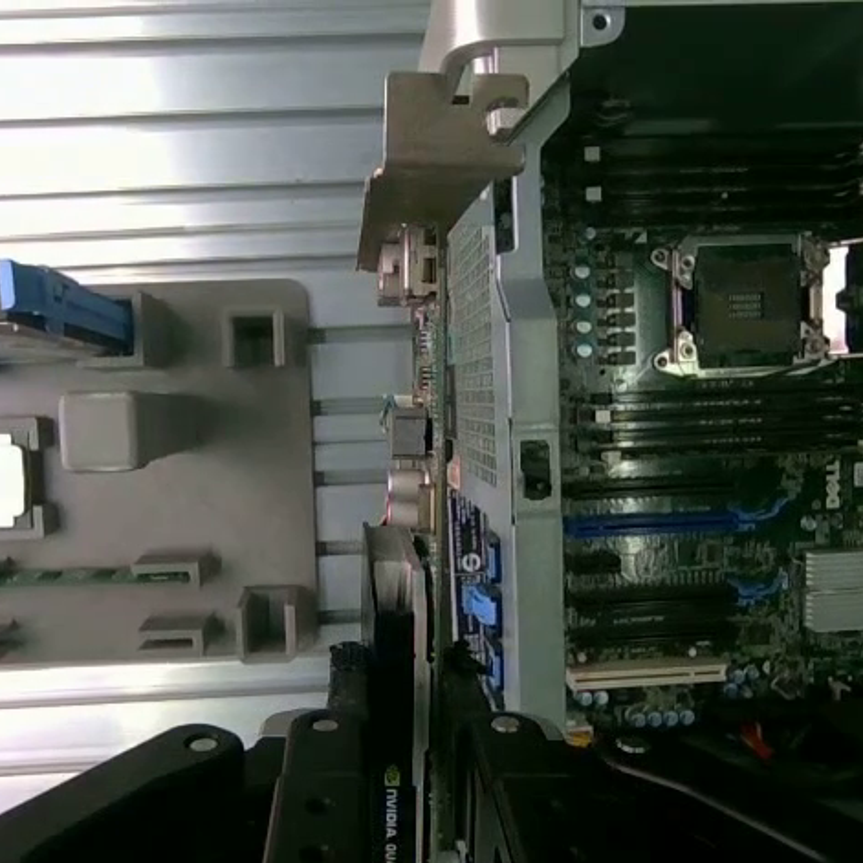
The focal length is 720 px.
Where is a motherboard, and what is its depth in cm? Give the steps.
Location: (752, 288)
Edge pixels: (750, 138), (750, 699)
Span in the image = 699 - 138 = 561 px
Physical span ~ 30.4 cm
Distance = focal length * physical span / span in the image = 720 * 30.4 / 561 = 39.0 cm
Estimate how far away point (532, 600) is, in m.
0.243
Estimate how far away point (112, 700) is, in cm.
41.4
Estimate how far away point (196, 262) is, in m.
0.400
